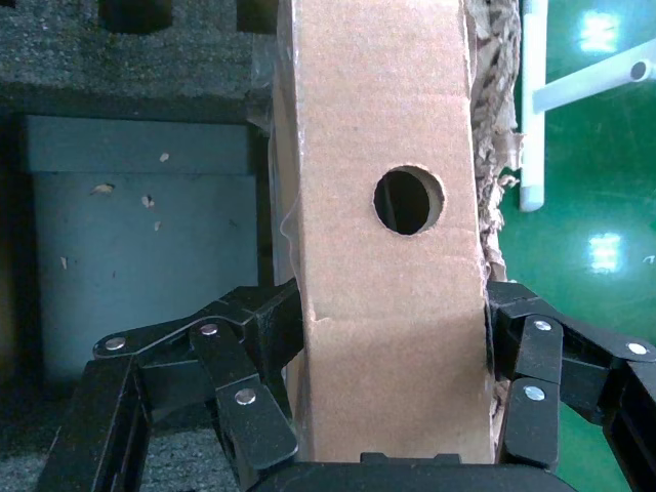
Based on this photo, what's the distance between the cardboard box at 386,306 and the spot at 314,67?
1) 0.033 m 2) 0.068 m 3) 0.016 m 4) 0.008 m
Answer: 2
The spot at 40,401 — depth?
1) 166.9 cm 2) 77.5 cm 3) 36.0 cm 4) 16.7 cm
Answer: 3
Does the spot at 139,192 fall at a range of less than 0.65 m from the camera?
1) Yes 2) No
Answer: 1
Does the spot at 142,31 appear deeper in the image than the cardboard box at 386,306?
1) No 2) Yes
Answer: 2
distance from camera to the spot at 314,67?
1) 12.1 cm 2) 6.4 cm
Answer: 1
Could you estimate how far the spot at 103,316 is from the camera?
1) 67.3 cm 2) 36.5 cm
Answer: 2
